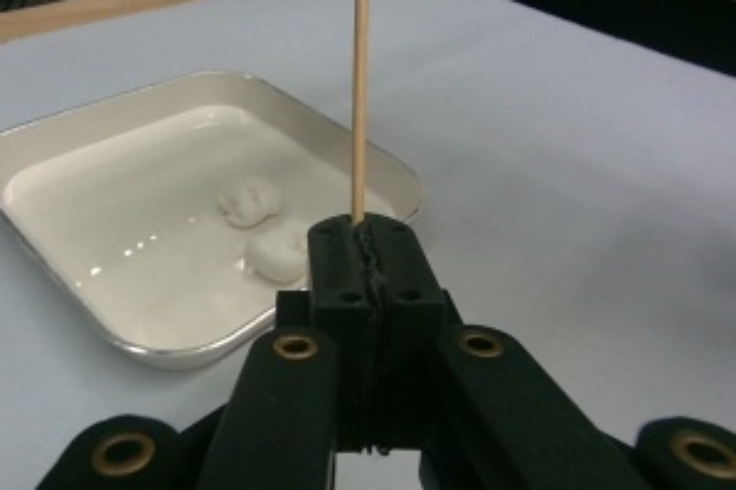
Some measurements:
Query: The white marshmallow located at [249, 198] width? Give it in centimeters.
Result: 2.6 centimeters
